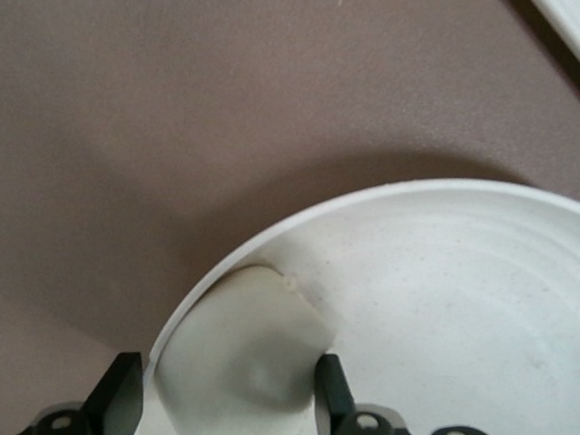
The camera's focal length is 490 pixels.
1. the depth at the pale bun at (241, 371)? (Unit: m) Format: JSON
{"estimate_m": 0.140}
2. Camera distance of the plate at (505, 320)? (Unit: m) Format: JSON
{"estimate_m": 0.171}
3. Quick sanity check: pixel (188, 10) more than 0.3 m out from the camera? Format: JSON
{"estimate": false}
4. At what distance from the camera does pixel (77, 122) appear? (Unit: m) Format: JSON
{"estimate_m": 0.153}
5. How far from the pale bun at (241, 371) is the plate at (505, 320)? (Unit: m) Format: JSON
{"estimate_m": 0.094}
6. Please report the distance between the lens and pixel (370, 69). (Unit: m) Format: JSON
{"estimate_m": 0.153}
